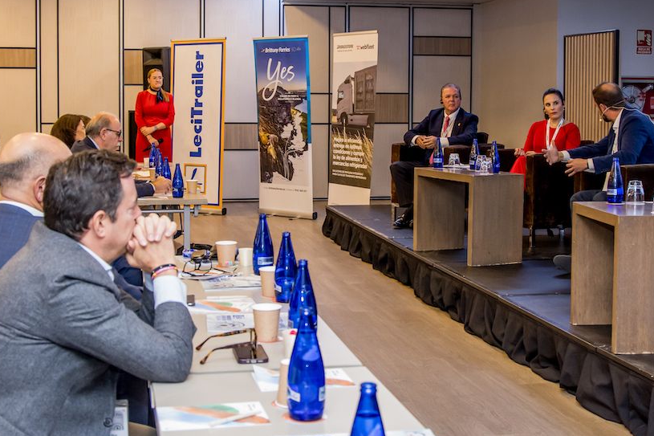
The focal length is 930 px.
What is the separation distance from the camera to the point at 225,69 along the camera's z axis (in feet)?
36.2

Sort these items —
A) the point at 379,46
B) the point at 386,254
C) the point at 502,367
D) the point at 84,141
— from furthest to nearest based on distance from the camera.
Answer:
the point at 379,46 → the point at 386,254 → the point at 84,141 → the point at 502,367

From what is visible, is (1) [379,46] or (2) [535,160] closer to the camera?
(2) [535,160]

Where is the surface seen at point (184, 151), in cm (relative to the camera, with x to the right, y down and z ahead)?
(-164, -78, 1065)

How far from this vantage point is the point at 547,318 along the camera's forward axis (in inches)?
197

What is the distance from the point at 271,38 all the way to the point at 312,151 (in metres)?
1.83

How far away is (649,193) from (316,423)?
5154 millimetres

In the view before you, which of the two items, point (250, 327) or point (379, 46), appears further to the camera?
point (379, 46)

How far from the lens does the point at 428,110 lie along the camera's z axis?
13032 millimetres

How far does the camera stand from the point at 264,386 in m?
2.27

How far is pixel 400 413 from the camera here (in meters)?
2.08

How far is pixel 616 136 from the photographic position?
677 centimetres

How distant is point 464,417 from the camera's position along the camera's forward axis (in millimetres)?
4278

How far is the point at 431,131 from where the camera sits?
342 inches

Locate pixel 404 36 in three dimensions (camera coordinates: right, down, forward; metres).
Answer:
(1.08, -2.54, 12.79)

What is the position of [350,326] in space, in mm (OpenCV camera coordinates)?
(146, 678, 5929)

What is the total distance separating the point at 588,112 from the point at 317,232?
3555 millimetres

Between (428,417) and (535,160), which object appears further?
(535,160)

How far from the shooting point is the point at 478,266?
659 centimetres

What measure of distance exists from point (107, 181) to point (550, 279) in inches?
173

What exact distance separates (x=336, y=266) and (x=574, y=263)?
3457 mm

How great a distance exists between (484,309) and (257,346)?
333 centimetres

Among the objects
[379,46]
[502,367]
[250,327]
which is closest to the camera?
[250,327]
